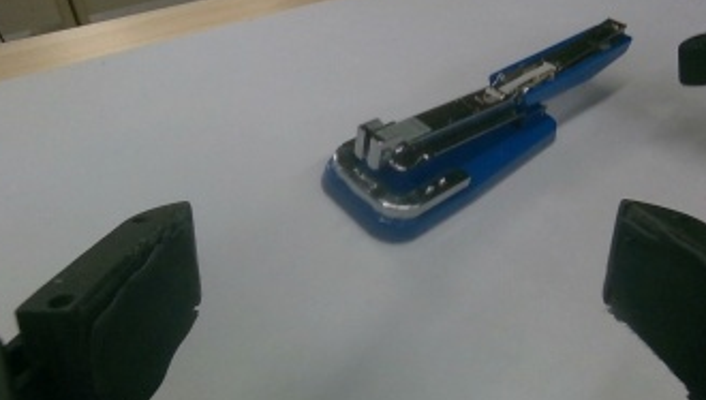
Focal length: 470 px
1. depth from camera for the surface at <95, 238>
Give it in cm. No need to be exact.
19 centimetres
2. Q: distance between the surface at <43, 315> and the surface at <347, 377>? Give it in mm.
116 millimetres
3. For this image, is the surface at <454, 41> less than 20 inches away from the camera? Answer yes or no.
yes
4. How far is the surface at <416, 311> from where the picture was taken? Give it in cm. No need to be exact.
18 centimetres
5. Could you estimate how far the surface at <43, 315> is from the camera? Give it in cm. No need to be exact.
6 centimetres
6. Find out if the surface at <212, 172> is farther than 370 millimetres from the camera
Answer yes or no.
no
